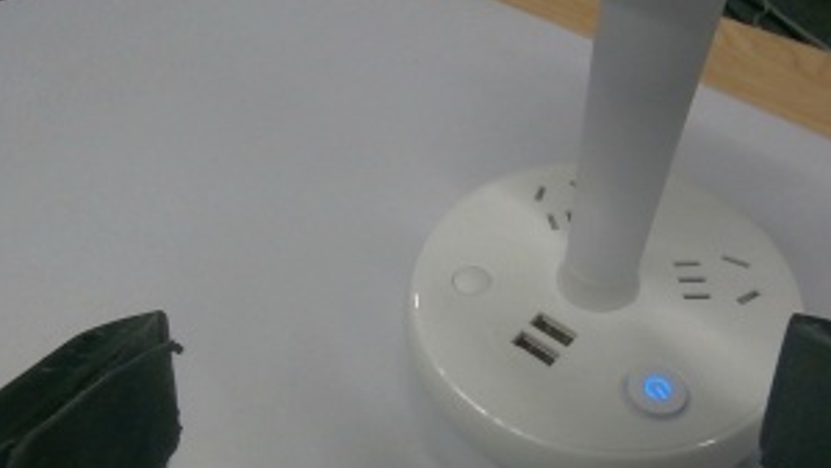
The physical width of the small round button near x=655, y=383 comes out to 16 millimeters.
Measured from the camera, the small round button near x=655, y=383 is 160 millimeters away.
